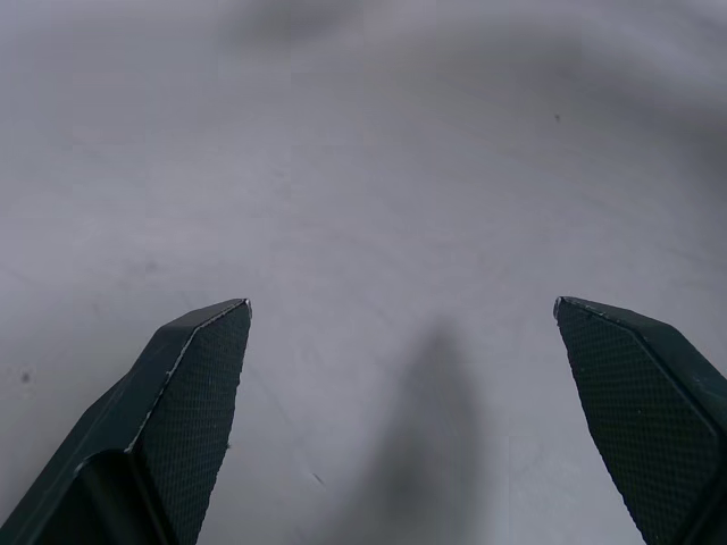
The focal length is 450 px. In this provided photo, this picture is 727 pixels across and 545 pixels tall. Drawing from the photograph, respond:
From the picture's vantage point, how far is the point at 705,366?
0.065m

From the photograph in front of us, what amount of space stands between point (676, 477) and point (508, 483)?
50 mm

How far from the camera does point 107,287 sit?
134mm

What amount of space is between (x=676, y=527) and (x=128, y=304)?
136mm

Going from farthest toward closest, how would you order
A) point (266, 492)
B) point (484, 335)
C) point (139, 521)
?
point (484, 335), point (266, 492), point (139, 521)

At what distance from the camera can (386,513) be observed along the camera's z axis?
0.101 metres

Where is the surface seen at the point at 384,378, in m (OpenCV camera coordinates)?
(0.006, 0.028, 0.121)

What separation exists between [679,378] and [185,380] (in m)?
0.073

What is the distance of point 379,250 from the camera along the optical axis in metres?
0.149

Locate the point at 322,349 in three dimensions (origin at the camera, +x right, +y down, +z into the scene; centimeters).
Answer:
(-1.1, 2.0, 12.4)

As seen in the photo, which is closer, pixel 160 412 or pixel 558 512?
pixel 160 412

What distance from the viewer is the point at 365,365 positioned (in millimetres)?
123

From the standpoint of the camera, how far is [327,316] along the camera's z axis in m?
0.132

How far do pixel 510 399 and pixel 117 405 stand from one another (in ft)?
0.309

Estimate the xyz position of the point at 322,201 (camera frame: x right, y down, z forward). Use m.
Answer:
(-0.015, -0.027, 0.162)

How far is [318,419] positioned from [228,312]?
3.9 centimetres

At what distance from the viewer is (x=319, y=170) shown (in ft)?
0.563

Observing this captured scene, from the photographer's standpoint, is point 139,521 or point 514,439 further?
point 514,439

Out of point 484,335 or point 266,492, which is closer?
point 266,492

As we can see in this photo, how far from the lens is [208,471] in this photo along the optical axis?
7.5 centimetres

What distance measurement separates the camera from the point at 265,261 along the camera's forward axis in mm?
144

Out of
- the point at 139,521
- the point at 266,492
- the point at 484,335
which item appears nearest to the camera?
the point at 139,521

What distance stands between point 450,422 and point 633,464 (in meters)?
0.049
